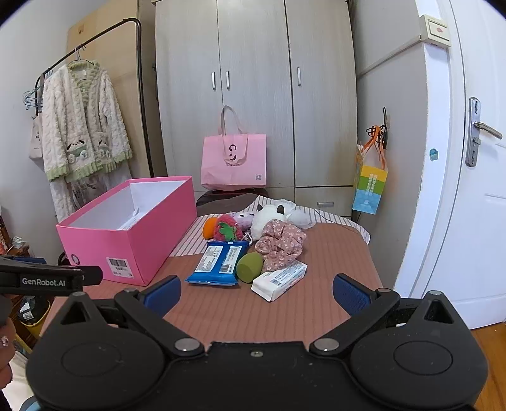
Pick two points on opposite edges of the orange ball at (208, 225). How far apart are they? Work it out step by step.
True size ~ 5.0 cm
Edge pixels: (206, 239), (211, 217)
Size in pixels = sqrt((211 - 206)**2 + (239 - 217)**2) = 23 px
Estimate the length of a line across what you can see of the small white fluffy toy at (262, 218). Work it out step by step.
True size ~ 7.4 cm
Edge pixels: (251, 226), (283, 206)
Size in pixels = sqrt((283 - 251)**2 + (226 - 206)**2) = 38 px
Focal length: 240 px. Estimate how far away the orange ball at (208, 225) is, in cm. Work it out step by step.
Distance from the camera = focal length * true size / size in pixels = 240 * 5.0 / 23 = 52.2 cm
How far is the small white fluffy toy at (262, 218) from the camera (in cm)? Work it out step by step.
Distance from the camera = focal length * true size / size in pixels = 240 * 7.4 / 38 = 46.7 cm
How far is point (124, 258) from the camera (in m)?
0.33
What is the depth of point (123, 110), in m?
1.16
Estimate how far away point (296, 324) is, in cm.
29.0
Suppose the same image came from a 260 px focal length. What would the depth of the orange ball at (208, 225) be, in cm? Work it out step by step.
Distance from the camera = focal length * true size / size in pixels = 260 * 5.0 / 23 = 56.5 cm
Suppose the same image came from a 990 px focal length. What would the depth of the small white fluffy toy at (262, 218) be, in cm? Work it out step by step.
Distance from the camera = focal length * true size / size in pixels = 990 * 7.4 / 38 = 192.8 cm
